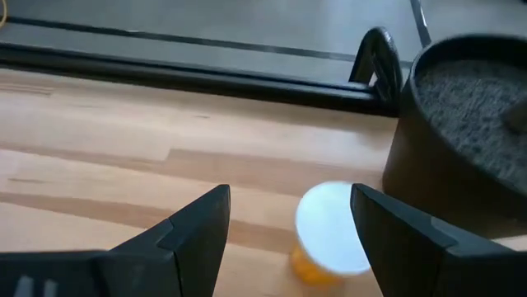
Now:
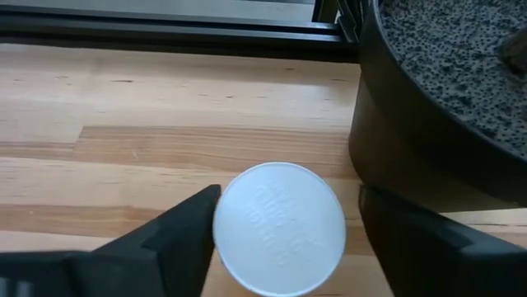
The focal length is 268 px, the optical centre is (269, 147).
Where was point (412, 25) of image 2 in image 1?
[437, 94]
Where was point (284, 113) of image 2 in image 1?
[329, 152]
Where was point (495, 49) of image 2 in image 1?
[498, 115]
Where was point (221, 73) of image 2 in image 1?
[278, 117]
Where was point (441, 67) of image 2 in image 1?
[459, 124]
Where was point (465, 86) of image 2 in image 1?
[477, 138]
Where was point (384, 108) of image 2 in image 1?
[418, 149]
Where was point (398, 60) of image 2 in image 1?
[428, 118]
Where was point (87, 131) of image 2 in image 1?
[173, 152]
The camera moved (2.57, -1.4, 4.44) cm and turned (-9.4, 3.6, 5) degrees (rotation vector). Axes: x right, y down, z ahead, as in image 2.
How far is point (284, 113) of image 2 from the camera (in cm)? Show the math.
Match in image 1: (329, 152)
Lens distortion: small
Without the rotation = (329, 152) rotated by (9.4, -3.6, -5) degrees = (310, 103)
Shift in x = 310 − 284 = 26 px
Pixels from centre = 310 − 269 = 41 px
Depth = (focal length × move right − pixels from centre × move ahead) / shift = (268 × 2.57 − 41 × 4.44) / 26 = (688.76 − 182.04) / 26 = 506.72 / 26 = 19.5 cm
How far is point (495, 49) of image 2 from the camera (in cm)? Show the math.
Match in image 1: (498, 115)
Lens distortion: small
Without the rotation = (498, 115) rotated by (9.4, -3.6, -5) degrees = (473, 53)
Shift in x = 473 − 495 = -22 px
Pixels from centre = 473 − 269 = 204 px
Depth = (focal length × move right − pixels from centre × move ahead) / shift = (268 × 2.57 − 204 × 4.44) / (-22) = (688.76 − 905.76) / (-22) = -217 / (-22) = 9.9 cm
